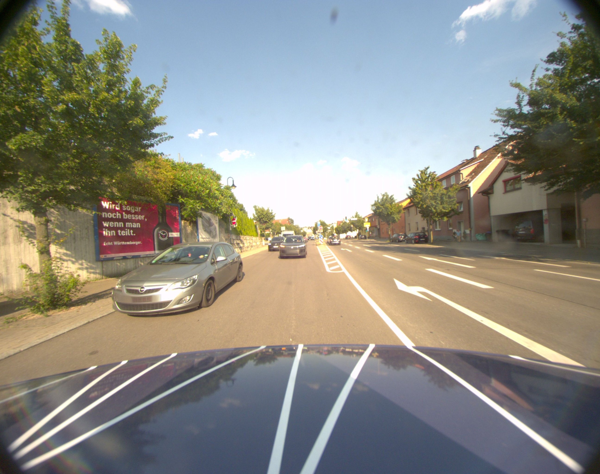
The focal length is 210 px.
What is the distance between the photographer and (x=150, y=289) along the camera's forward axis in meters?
3.98

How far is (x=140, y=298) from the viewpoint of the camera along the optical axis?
382 cm

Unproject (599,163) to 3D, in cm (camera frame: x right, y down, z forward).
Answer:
(1150, -290, 811)

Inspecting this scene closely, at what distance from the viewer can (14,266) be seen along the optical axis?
6.71 meters

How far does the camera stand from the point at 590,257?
10.9 m

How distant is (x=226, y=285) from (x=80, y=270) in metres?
6.66

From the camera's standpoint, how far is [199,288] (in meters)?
4.44

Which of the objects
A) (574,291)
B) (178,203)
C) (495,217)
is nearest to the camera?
(574,291)

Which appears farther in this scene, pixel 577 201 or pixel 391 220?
pixel 391 220

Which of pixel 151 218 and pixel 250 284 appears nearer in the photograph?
pixel 250 284

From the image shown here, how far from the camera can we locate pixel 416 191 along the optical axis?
77.0 feet

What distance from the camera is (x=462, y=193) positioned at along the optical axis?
23.2 metres

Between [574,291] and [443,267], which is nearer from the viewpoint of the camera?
[574,291]

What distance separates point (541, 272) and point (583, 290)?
3.04m

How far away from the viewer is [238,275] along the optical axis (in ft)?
24.4

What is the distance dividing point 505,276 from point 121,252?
51.0 ft

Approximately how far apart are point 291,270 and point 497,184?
2016cm

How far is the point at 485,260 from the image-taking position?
12104 millimetres

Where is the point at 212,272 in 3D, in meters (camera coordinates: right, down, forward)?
(-2.17, 0.80, 5.14)

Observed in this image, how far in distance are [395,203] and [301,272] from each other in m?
33.5

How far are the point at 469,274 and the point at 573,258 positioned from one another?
7.93 m

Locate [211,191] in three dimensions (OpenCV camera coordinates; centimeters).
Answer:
(-503, -266, 1181)

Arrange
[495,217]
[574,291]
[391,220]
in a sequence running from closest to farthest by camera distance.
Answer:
1. [574,291]
2. [495,217]
3. [391,220]
